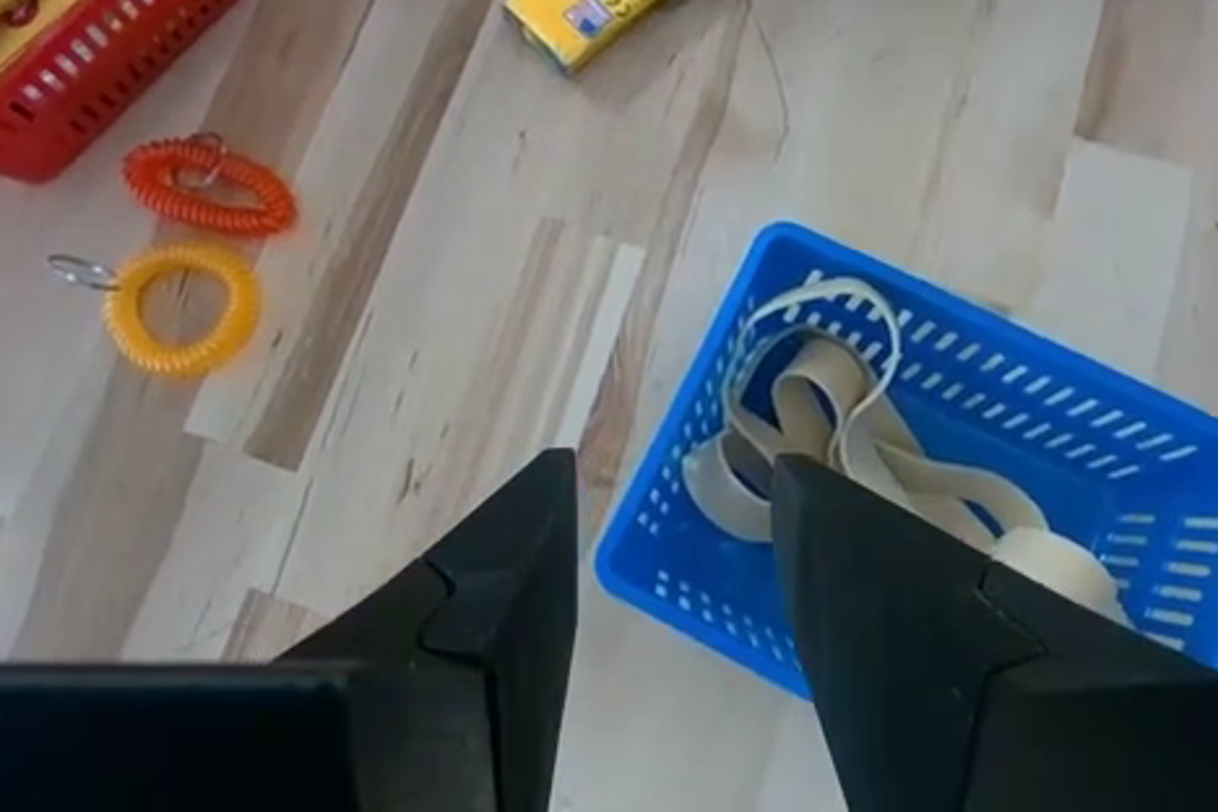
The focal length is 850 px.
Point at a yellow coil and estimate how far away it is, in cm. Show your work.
Pixel: (160, 357)
Edges: (105, 311), (258, 311)
Size in the image = 258 - 105 = 153 px
Real size ≈ 5.3 cm
Depth = focal length × real size / size in the image = 850 × 5.3 / 153 = 29.4 cm
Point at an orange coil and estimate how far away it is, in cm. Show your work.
Pixel: (173, 157)
Edges: (125, 159), (295, 206)
Size in the image = √((295 - 125)² + (206 - 159)²) = 176 px
Real size ≈ 6.4 cm
Depth = focal length × real size / size in the image = 850 × 6.4 / 176 = 30.9 cm
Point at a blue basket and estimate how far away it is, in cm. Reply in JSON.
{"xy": [1167, 487], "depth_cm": 24.6}
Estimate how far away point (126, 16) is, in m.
0.288
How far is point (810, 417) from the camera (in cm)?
25.4
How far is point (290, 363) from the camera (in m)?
0.296
